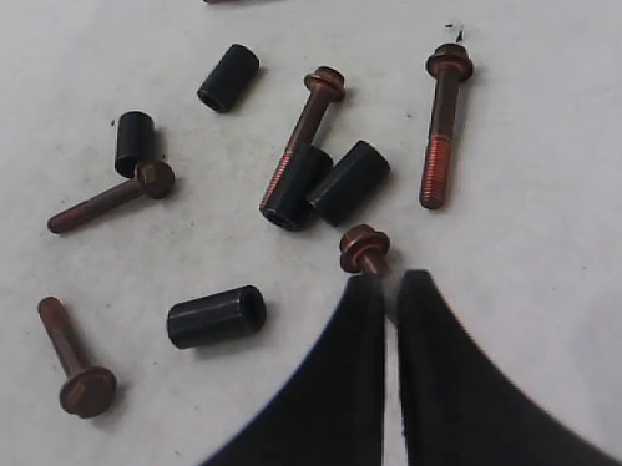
What's the z-distance of the copper-coloured bolt at x=449, y=65 from the camera? Use millimetres. Number only.
266
What's the minimum gripper opening that fits around the copper bolt at x=363, y=246? Use millimetres. Number only.
18
